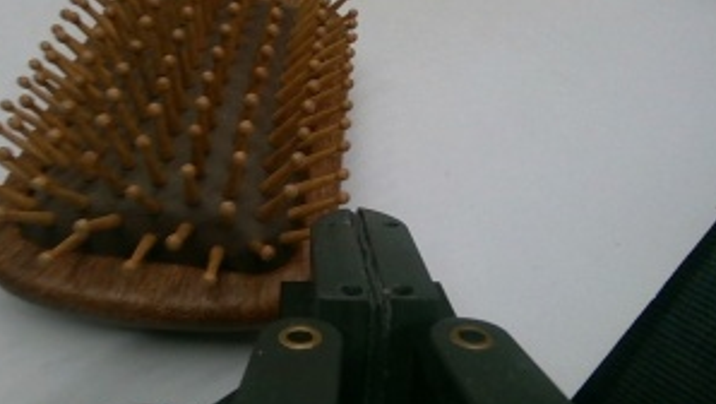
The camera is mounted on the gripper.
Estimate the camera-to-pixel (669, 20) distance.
Approximately 249 millimetres.
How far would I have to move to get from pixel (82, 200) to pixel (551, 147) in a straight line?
Approximately 148 millimetres.
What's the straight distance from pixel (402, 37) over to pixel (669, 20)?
Approximately 127 millimetres.
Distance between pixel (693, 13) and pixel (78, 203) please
Approximately 274 millimetres.
